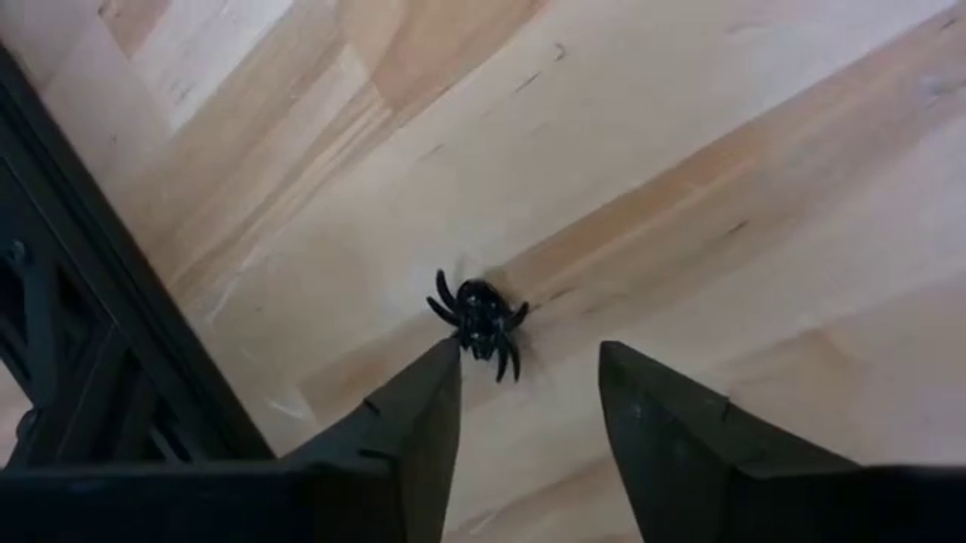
Is the black spider higher or lower than the gripper's aim point in the wrist camera, and by what distance (centimetres)? Answer in a sentence.

In the gripper frame, the vertical correction needed to align with the black spider is 0.2 centimetres up.

Is the black spider left or right of the robot hand? Answer in a sentence.

The black spider lies to the gripper's left.

Would the gripper still be short of the black spider after advancing 1 centimetre in the direction it points? (Y/N)

Y

